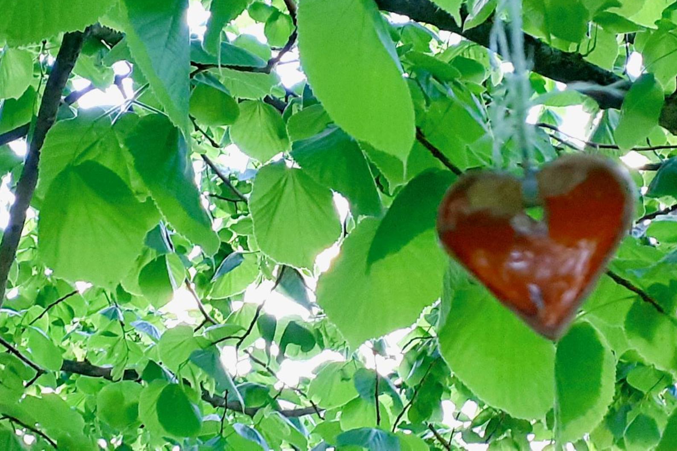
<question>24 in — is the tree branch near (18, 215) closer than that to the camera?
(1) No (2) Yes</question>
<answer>1</answer>
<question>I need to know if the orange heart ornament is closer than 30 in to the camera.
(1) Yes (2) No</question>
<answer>1</answer>
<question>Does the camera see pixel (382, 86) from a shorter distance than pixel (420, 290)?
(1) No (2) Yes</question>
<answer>2</answer>
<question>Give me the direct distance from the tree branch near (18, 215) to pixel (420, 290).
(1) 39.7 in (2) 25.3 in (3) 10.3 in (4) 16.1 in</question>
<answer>4</answer>
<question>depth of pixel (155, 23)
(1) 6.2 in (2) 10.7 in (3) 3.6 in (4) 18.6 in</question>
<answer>4</answer>
